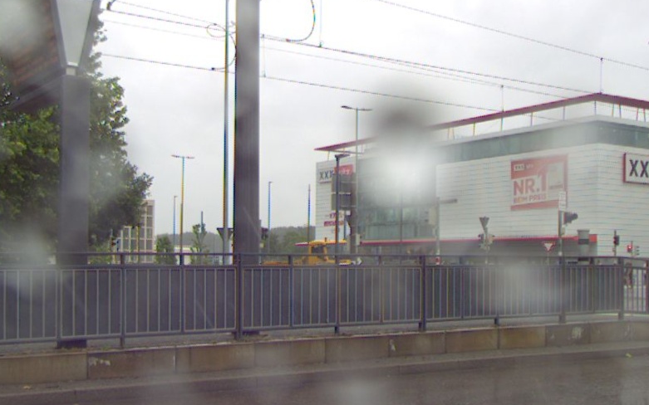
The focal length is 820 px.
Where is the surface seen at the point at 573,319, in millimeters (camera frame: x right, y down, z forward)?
(3672, 1701, 12679)

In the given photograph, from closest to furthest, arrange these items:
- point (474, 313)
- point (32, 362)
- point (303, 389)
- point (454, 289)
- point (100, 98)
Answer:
point (32, 362) → point (303, 389) → point (454, 289) → point (474, 313) → point (100, 98)

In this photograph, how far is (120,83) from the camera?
131 ft

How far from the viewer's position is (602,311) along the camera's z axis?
13328mm

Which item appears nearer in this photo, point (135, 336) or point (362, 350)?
point (135, 336)

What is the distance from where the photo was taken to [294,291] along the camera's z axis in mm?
9703

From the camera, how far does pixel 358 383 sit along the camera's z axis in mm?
9827

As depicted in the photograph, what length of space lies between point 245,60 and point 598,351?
251 inches

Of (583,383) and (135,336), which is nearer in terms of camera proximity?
(135,336)

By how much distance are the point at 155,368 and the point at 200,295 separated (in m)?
1.00

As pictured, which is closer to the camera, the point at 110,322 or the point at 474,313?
the point at 110,322

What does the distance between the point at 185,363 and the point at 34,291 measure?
5.90ft

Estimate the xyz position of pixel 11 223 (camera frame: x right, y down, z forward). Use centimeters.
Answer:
(-1493, 94, 3757)

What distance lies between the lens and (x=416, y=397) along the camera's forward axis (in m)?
10.7

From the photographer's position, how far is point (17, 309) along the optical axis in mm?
7619

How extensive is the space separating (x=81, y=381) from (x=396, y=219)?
73.5 metres

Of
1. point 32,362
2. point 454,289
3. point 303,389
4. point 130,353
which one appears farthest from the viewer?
point 454,289

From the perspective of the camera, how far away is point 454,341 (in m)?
11.1

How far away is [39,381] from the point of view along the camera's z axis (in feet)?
24.5

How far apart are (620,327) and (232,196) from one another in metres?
7.02

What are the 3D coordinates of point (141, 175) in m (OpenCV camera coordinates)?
(-13.54, -1.91, 59.41)

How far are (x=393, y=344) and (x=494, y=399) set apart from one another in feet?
7.07

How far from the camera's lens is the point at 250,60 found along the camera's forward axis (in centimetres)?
994
